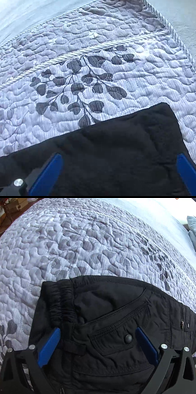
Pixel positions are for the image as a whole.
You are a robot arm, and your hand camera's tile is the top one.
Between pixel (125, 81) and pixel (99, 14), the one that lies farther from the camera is pixel (99, 14).
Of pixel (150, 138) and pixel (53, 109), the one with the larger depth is pixel (53, 109).
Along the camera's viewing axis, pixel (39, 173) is 0.083 metres out.
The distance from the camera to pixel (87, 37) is 0.256 metres.
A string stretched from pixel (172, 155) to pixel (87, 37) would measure 0.246 metres.
